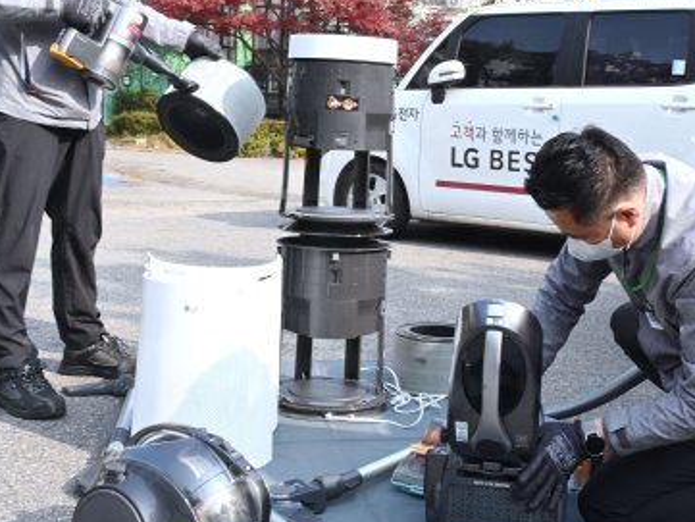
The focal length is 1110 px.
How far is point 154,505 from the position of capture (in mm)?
2686

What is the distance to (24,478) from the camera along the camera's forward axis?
3.55 metres

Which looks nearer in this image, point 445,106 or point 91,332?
point 91,332

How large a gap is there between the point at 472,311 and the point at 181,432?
0.80m

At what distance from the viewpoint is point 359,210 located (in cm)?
409

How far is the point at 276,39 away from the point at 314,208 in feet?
66.1

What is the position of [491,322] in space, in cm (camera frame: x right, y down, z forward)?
(37, 16, 283)

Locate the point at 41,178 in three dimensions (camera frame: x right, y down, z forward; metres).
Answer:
(-1.11, -0.31, 4.16)

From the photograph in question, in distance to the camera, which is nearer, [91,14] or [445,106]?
[91,14]

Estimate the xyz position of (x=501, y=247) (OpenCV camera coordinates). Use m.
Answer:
(1.23, -0.11, 8.78)

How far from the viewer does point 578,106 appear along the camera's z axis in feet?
25.2

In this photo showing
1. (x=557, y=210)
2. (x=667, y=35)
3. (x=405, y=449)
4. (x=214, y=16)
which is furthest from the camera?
(x=214, y=16)

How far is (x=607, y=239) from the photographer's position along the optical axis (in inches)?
113

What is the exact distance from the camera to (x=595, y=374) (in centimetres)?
490

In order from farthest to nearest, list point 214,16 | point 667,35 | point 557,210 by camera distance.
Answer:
point 214,16
point 667,35
point 557,210

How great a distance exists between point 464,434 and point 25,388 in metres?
1.90

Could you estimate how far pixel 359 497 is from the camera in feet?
11.2

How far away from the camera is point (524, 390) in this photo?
9.28ft

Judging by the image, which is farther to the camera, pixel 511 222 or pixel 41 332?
pixel 511 222

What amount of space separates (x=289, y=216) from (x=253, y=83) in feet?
1.85

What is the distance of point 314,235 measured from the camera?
403cm

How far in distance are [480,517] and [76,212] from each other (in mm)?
2189

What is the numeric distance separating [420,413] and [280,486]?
3.26 feet
